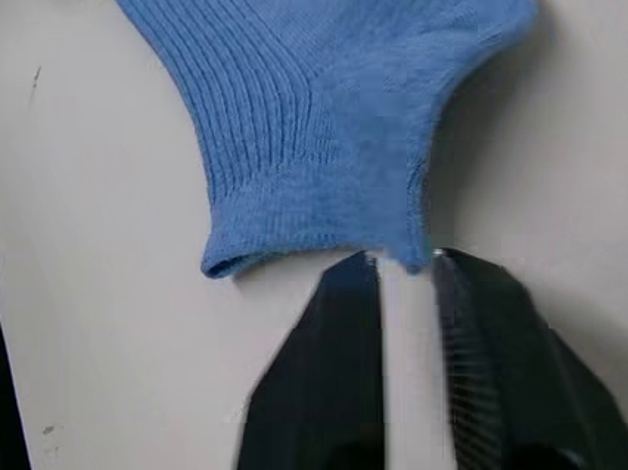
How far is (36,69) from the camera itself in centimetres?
23.0

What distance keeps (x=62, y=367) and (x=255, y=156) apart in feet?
0.301

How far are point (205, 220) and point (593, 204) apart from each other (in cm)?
10.0

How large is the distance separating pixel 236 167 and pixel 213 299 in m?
0.035

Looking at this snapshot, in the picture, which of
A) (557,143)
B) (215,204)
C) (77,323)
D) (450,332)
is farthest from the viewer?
(77,323)

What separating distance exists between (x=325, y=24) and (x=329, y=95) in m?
0.022

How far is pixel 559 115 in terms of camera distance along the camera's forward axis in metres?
0.111

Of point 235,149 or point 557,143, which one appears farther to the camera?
point 235,149

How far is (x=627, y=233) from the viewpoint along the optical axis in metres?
0.101

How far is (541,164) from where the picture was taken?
111 mm

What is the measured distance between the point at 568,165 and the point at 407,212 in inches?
1.33

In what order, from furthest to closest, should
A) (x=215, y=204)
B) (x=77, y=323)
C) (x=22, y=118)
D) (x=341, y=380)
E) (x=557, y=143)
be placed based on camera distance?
1. (x=22, y=118)
2. (x=77, y=323)
3. (x=215, y=204)
4. (x=557, y=143)
5. (x=341, y=380)

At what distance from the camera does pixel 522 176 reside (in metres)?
0.112

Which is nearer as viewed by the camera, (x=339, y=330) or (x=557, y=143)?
(x=339, y=330)

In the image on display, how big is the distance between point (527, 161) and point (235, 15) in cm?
9.6

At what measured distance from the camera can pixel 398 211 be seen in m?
0.108

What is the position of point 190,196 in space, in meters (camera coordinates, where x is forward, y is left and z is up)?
(0.166, 0.035, 0.011)

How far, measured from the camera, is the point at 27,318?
0.630 feet

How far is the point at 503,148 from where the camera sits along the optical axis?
0.379 feet

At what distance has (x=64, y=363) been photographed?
178 mm

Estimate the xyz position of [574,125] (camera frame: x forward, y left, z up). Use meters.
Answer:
(0.109, -0.052, 0.022)

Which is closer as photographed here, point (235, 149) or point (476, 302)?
point (476, 302)

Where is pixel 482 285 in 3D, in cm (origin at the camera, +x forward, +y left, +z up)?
(8.0, -2.4, -0.7)
